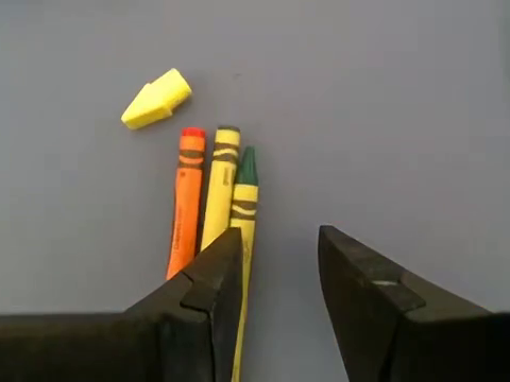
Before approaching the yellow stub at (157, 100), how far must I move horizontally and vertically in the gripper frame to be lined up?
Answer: 4.2 cm left, then 4.2 cm up
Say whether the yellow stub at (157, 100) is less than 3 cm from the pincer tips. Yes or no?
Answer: no
